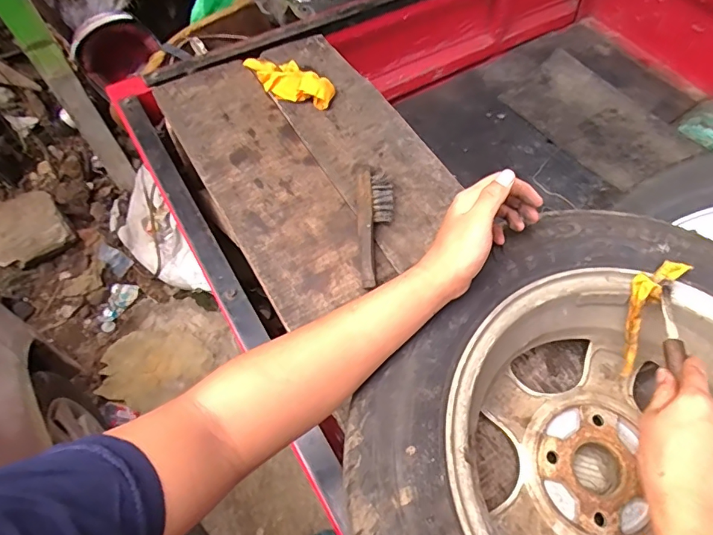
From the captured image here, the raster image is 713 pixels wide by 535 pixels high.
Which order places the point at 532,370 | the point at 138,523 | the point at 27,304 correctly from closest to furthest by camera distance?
the point at 138,523
the point at 532,370
the point at 27,304

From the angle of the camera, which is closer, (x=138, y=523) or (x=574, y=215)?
(x=138, y=523)

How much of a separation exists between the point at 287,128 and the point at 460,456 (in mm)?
590

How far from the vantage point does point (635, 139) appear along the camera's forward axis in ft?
3.767

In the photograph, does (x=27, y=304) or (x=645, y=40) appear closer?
(x=645, y=40)

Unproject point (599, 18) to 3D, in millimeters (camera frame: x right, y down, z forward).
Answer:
(777, -796, 1425)

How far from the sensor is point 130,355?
1531mm

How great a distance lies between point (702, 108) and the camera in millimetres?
1169

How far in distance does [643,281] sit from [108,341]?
5.018 ft

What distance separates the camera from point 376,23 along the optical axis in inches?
43.67

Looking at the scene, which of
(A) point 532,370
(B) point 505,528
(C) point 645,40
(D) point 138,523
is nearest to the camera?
(D) point 138,523

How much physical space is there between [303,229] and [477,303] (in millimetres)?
318

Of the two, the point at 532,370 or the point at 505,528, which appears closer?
the point at 505,528

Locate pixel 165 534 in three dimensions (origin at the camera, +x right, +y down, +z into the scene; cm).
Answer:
(-11.6, 16.4, 29.8)

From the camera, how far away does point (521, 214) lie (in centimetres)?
43.9

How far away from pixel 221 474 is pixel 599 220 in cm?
43.9

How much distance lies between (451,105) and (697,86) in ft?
2.455

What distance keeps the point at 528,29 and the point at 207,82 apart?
39.99 inches

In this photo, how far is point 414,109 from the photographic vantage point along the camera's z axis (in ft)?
4.077

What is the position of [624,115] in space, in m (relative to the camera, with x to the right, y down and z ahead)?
(0.714, -0.405, 1.183)

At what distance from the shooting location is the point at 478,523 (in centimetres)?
36.5

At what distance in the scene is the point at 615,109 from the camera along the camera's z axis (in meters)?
1.193

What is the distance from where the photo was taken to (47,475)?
271mm
